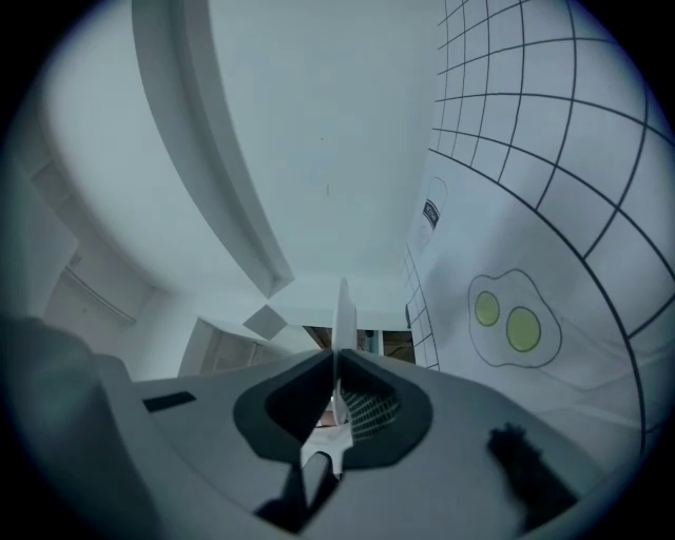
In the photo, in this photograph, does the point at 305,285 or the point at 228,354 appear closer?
the point at 305,285

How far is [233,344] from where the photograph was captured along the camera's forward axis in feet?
7.682

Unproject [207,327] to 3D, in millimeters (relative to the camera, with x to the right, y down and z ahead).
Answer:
(-1096, 500, 1064)

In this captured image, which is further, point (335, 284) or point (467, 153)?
point (335, 284)

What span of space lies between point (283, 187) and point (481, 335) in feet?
2.165

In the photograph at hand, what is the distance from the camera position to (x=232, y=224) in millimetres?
601

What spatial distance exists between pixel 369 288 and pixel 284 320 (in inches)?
27.35

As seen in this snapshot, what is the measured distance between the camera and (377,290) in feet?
3.058

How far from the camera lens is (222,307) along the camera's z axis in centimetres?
92.2

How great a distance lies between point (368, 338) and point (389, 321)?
492 mm

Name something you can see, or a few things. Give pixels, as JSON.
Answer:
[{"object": "plate", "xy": [344, 312]}]

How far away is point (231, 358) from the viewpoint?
7.438 feet

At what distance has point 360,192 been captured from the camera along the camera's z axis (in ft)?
1.733

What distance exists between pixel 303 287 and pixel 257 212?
1.732 feet

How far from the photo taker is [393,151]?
1.336 feet

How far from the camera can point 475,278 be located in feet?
0.661

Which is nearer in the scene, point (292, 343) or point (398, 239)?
point (398, 239)

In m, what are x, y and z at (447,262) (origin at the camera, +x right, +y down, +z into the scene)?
(0.219, -0.011, 0.285)
